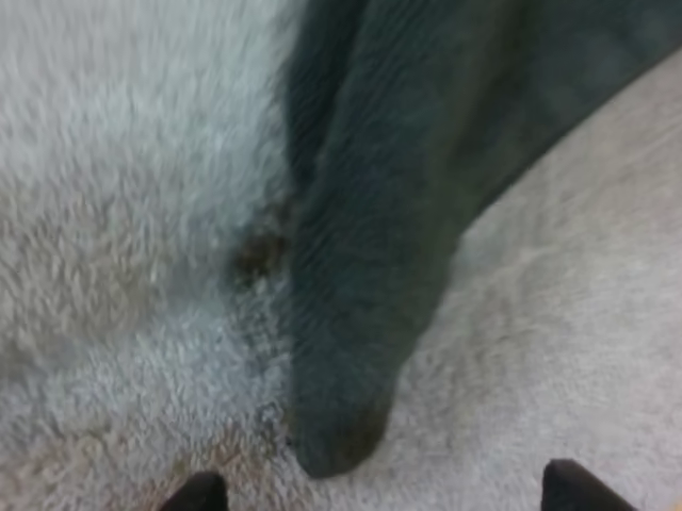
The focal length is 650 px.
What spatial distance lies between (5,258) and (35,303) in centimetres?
1.1

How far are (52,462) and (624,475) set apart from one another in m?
0.166

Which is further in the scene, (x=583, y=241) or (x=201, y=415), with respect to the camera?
(x=583, y=241)

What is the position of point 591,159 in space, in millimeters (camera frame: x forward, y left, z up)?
(197, -71, 33)

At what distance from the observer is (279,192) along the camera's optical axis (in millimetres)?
161

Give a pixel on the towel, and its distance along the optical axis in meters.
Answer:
(384, 213), 0.120 meters

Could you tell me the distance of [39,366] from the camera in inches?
5.17

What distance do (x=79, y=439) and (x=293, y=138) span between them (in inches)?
3.03

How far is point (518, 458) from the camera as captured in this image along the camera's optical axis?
0.184 m

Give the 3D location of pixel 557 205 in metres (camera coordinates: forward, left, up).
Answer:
(0.192, -0.060, 0.018)

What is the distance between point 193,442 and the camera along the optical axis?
0.465 feet

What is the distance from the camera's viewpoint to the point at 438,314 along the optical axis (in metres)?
0.172

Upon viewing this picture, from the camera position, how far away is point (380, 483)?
0.531 ft

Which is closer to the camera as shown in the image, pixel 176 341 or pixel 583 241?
pixel 176 341

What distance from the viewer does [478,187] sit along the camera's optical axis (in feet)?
0.453

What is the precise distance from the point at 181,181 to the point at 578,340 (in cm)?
12.5

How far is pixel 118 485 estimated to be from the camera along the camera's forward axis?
0.440 feet
